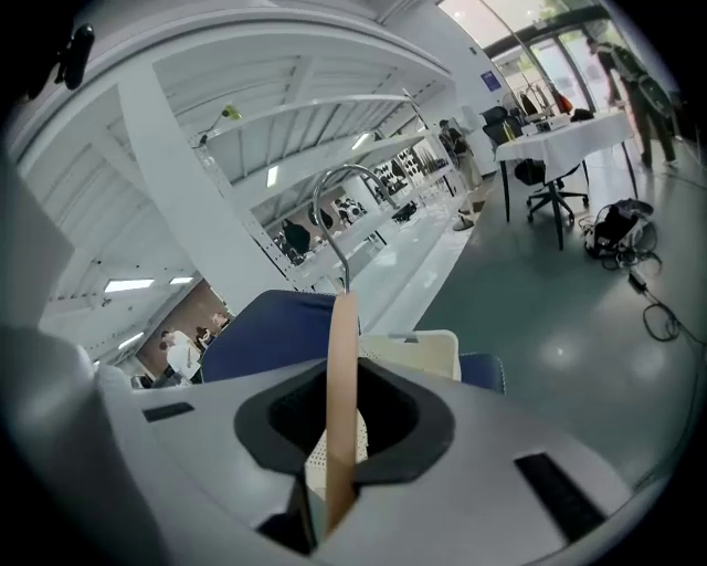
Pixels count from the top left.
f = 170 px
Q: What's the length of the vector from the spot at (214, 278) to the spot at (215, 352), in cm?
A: Roughly 29.9 centimetres in a straight line.
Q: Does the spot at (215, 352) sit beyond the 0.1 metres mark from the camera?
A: Yes
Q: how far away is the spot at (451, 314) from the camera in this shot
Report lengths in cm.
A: Somewhere near 98.2 centimetres.
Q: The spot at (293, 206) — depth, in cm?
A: Around 121.6 centimetres.
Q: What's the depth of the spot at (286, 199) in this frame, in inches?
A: Approximately 38.0 inches.
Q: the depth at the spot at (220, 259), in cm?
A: Depth: 47.9 centimetres.
